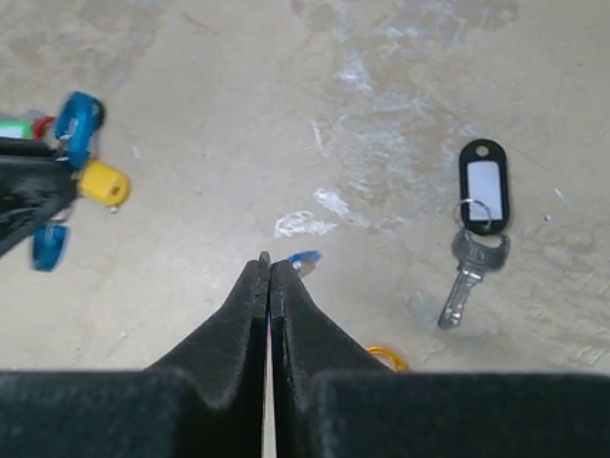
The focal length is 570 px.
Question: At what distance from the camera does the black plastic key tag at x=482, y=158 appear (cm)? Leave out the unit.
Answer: 27.4

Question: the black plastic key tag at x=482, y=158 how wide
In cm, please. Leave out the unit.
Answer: 2.2

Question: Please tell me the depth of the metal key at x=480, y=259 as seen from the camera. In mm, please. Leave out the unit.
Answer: 264

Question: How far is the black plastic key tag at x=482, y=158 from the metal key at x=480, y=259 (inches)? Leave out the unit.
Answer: 1.9

